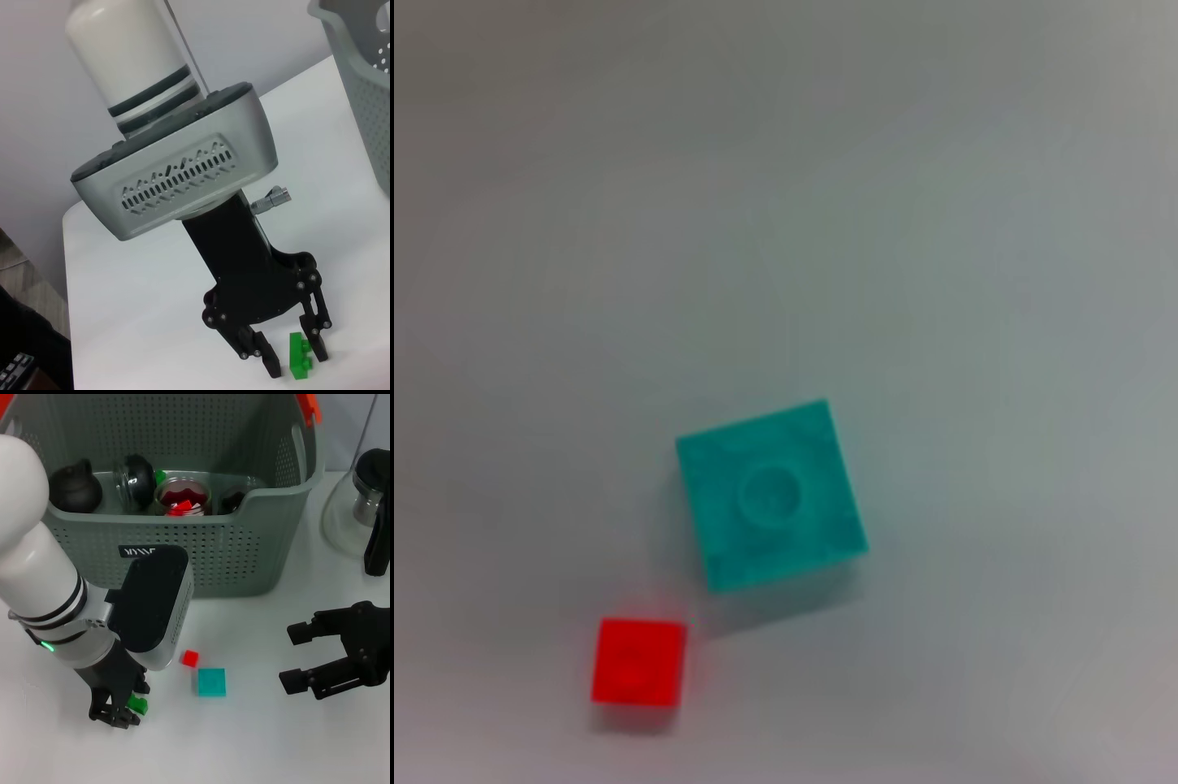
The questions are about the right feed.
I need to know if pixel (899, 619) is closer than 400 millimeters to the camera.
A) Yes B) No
A
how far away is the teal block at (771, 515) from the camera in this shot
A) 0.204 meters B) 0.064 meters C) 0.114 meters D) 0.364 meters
A
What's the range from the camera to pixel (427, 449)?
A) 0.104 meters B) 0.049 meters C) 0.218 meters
C
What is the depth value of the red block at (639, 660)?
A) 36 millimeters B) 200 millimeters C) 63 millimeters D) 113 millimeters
B
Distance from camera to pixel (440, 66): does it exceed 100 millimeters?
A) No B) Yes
B
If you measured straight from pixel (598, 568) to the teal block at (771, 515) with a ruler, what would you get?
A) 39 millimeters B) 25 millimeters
A
